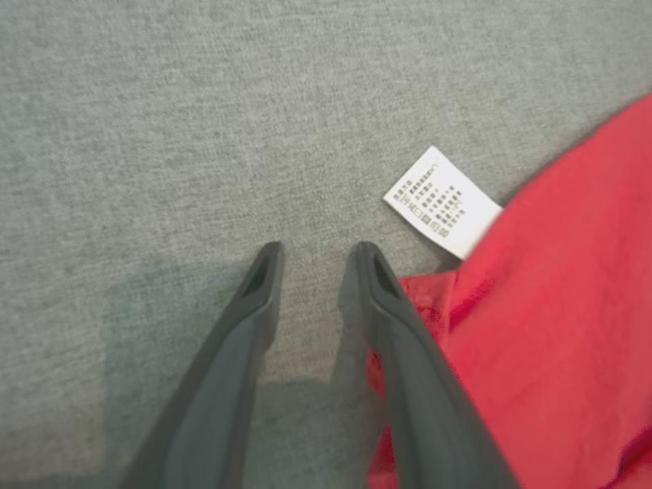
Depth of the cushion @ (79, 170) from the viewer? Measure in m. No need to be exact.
0.08

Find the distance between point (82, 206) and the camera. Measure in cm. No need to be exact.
8

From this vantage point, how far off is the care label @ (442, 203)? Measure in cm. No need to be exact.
11

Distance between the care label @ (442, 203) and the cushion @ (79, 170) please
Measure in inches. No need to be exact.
4

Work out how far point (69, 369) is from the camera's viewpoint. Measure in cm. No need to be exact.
8

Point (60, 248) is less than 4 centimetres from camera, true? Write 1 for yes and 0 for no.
0

